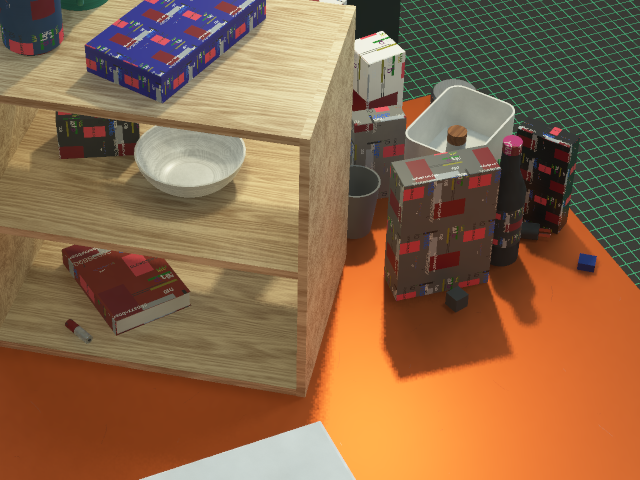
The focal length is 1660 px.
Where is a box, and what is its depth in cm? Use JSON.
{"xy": [547, 172], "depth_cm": 265.0}
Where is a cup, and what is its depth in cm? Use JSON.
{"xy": [361, 200], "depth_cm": 263.1}
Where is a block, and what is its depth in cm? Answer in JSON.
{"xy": [456, 299], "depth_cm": 256.1}
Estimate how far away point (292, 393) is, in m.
2.44
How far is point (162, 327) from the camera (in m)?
2.52
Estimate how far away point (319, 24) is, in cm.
231.0
